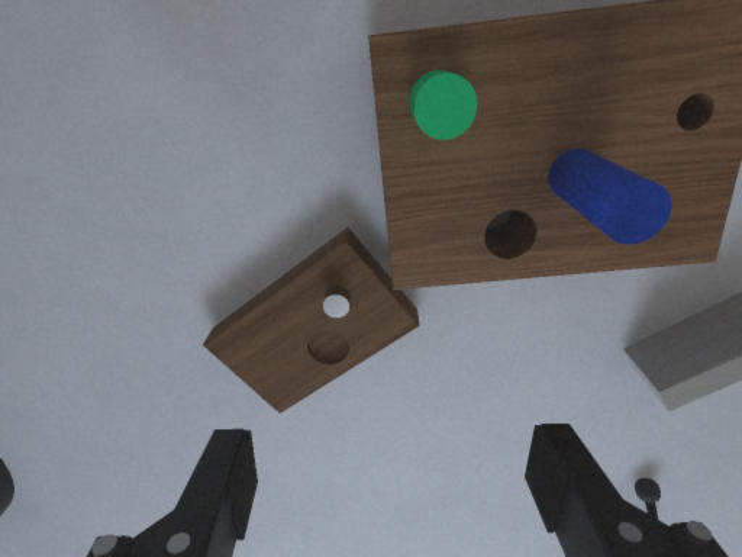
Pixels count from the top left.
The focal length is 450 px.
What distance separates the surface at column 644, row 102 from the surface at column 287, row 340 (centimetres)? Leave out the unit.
15
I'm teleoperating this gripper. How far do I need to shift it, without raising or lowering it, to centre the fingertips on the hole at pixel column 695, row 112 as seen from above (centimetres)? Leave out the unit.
13
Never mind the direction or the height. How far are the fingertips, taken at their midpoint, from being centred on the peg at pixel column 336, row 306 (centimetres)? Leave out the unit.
3
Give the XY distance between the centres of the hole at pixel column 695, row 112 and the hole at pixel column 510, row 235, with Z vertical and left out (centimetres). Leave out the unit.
6
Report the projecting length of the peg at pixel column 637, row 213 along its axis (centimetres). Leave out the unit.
4
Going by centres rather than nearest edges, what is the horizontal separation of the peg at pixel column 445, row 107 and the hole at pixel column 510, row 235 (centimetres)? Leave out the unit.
5
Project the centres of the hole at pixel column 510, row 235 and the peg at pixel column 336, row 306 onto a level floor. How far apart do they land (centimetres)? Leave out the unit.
7
